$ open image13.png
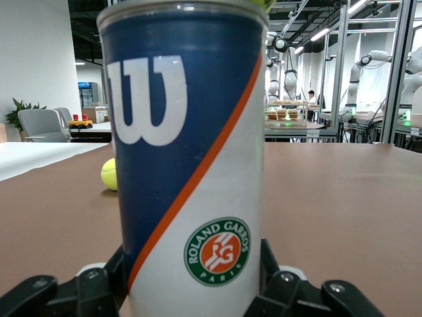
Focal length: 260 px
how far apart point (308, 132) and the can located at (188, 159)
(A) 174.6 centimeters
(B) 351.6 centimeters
A
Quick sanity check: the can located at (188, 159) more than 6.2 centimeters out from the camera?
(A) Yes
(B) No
A
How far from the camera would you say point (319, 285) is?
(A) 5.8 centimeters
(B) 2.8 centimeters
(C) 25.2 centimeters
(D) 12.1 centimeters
C
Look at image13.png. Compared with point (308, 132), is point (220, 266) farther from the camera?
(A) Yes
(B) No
B
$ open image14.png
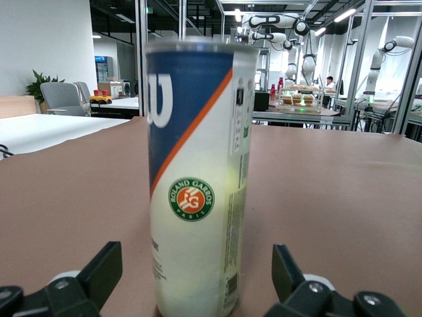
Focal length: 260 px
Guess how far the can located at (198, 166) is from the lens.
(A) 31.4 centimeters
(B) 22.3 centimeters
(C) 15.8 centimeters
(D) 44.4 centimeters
C
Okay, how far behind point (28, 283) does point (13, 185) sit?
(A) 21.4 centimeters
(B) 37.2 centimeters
A
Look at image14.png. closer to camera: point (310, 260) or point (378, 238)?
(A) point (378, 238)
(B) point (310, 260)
B
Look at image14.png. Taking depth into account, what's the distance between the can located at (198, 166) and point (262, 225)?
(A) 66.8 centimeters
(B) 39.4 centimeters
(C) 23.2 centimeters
C
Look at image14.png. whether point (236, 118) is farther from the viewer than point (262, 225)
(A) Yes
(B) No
B
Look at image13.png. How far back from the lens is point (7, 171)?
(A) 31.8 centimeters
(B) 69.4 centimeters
B
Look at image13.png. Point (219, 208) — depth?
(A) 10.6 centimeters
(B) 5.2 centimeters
A
